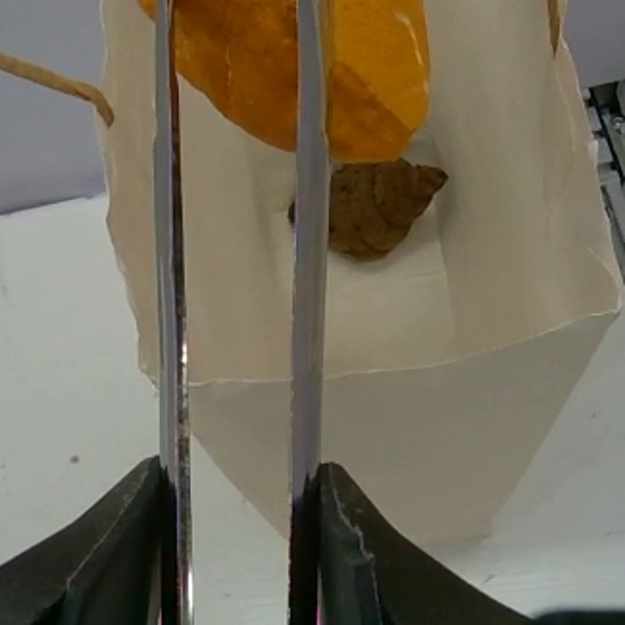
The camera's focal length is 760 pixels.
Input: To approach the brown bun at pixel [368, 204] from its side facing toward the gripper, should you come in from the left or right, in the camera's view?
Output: Left
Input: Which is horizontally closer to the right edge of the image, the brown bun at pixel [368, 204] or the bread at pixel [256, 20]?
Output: The brown bun
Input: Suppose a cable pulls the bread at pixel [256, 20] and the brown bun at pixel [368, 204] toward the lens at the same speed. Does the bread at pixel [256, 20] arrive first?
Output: Yes
